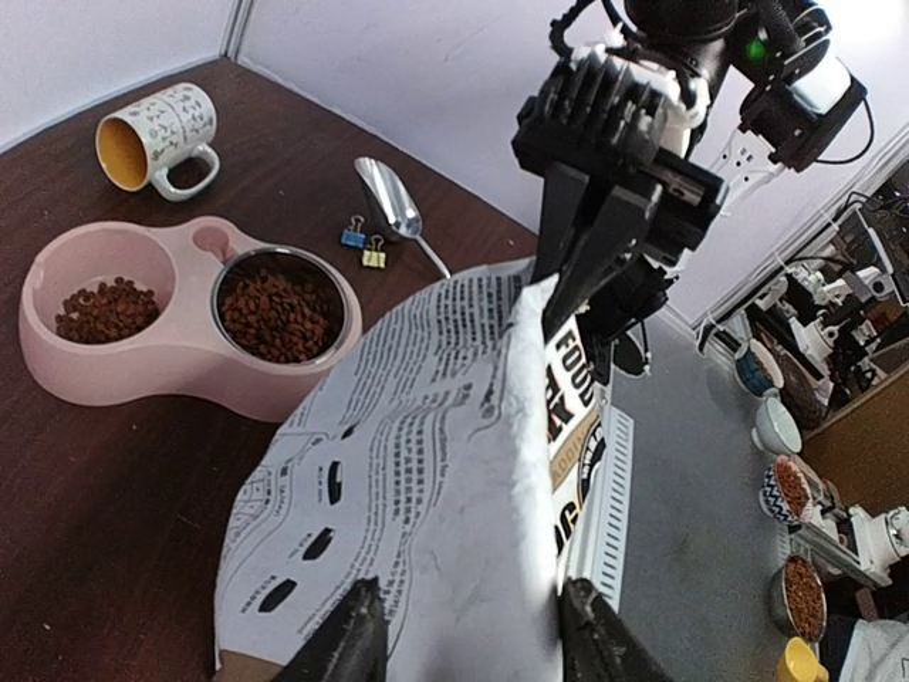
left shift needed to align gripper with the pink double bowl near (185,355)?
yes
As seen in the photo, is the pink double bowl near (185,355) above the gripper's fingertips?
Yes.
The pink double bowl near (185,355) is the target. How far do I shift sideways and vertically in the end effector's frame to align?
The in-plane displacement from the gripper axis to the pink double bowl near (185,355) amounts to 8.2 in left and 1.6 in down.
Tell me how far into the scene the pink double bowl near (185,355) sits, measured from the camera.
The camera sees the pink double bowl near (185,355) at a depth of 12.1 in.
